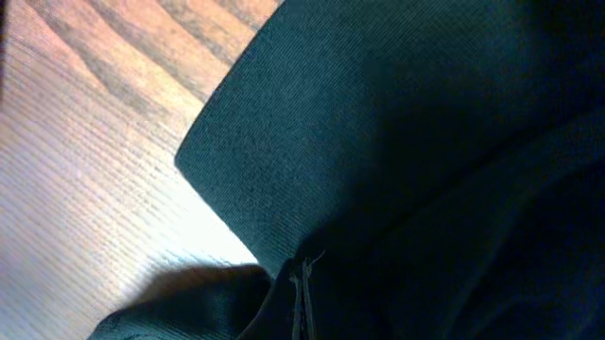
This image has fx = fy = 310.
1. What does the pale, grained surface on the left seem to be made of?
Wood, or a wood-look material
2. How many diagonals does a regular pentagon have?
A regular pentagon has five diagonals.
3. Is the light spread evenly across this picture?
No, the left side is bright while the right side falls into deep shadow.
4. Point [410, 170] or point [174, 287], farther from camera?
point [174, 287]
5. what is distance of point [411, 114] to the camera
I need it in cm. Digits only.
8.9
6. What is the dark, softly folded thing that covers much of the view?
It looks like a piece of cloth, perhaps a towel or a garment.
